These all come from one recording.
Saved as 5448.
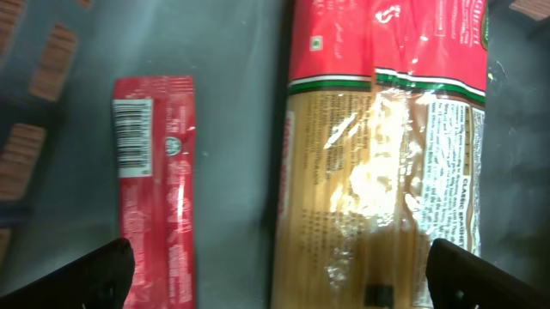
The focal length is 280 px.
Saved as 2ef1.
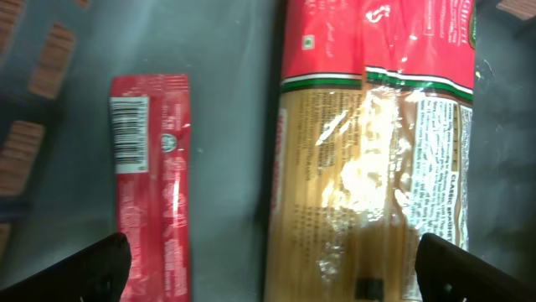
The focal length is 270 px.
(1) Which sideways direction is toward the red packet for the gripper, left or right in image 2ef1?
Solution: left
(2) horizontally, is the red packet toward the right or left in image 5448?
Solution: left
